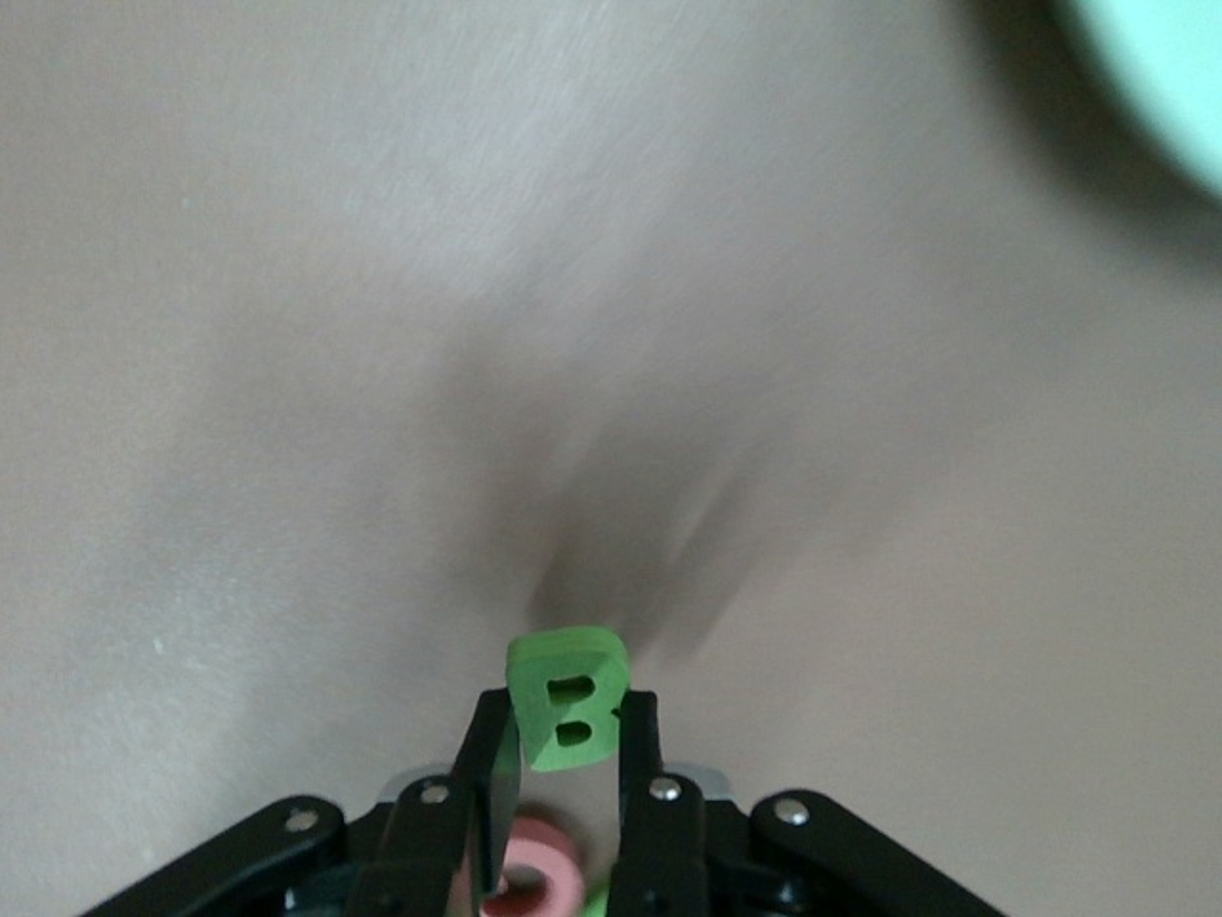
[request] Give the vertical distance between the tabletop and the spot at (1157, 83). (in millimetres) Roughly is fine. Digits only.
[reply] 17
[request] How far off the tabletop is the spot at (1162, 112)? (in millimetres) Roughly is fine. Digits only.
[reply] 21
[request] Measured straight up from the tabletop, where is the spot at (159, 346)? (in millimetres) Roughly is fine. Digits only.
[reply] 0
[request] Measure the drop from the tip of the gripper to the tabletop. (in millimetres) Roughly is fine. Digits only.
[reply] 17
